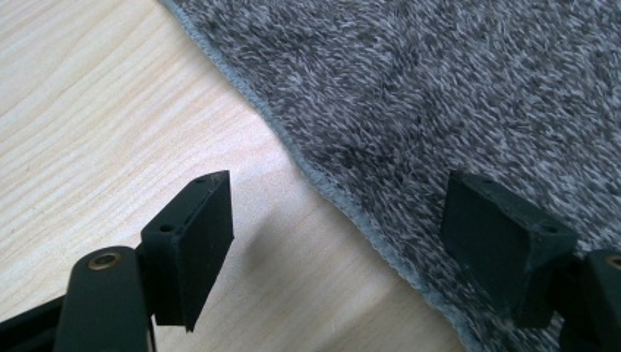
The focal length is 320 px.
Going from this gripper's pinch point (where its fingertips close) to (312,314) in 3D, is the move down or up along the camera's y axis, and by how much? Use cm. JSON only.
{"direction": "down", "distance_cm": 3.7}

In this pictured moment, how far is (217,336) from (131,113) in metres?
0.10

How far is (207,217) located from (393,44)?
0.290 feet

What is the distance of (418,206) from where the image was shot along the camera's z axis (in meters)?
0.09

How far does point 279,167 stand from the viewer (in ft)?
0.40

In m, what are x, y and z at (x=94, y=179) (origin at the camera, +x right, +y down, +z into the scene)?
(-0.089, 0.001, 0.130)

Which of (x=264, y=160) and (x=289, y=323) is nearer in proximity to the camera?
(x=289, y=323)

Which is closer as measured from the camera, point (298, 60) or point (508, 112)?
point (508, 112)

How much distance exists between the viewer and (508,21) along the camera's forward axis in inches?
4.46

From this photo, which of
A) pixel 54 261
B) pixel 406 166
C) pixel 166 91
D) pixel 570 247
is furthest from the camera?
pixel 166 91

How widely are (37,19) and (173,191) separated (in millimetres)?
138

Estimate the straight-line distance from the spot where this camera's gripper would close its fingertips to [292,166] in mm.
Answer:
20

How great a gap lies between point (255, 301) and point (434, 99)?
3.47 inches

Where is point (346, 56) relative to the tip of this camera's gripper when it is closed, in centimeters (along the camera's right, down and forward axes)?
(0.4, -5.1, 0.3)

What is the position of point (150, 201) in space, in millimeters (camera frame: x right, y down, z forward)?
(-62, 10, 123)

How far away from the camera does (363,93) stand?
0.350ft

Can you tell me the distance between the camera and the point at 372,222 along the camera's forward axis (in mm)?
90

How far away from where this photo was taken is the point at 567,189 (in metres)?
0.09

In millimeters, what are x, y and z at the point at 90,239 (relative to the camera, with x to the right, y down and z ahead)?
(-84, 24, 121)

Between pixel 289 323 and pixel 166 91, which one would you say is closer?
pixel 289 323

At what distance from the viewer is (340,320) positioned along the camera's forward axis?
0.10 meters

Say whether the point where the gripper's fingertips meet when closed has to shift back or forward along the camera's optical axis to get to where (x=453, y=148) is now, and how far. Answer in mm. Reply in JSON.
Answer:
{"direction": "back", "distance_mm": 17}

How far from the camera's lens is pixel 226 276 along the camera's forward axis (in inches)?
4.29

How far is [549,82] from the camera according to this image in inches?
3.90

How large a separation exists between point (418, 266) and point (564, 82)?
0.07 meters

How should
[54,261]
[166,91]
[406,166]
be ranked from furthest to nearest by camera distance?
[166,91]
[54,261]
[406,166]

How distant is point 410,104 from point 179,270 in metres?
0.08
